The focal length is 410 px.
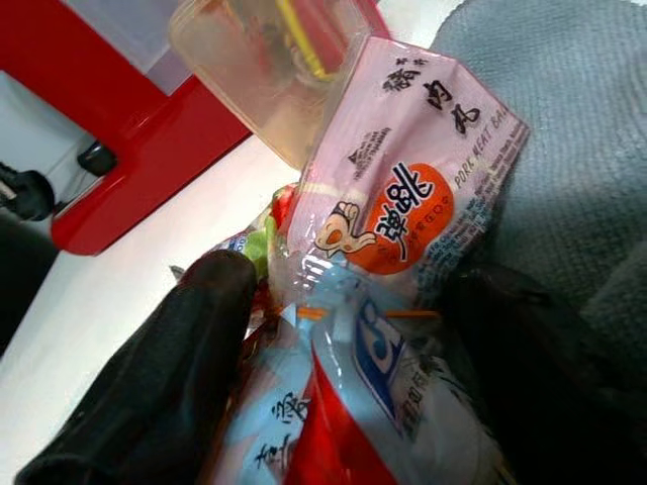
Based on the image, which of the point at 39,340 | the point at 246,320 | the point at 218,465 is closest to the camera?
the point at 218,465

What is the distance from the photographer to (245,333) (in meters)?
0.087

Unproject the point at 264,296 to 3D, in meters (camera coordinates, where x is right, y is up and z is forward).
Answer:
(-0.014, -0.013, 0.097)

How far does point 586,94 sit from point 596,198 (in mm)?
29

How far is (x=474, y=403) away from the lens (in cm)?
7.4

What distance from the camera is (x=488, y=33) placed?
121 millimetres

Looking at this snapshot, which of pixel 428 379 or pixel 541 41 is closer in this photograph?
pixel 428 379

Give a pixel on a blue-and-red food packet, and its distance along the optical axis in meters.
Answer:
(345,424), 0.058 meters

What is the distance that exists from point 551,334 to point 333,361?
0.114 feet

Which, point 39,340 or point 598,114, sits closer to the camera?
point 598,114

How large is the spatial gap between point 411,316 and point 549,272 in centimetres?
2.9

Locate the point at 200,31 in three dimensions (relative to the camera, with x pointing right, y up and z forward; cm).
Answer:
(-4.7, 7.9, 15.4)

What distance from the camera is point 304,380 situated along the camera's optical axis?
6.4 centimetres

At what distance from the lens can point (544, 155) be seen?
0.096 metres

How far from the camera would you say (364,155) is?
0.284 feet

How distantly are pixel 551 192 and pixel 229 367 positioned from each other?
7.7 cm

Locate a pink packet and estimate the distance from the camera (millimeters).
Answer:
(414, 193), 89 millimeters

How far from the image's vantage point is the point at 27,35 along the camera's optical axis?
8.39 inches

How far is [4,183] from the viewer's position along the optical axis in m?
0.353
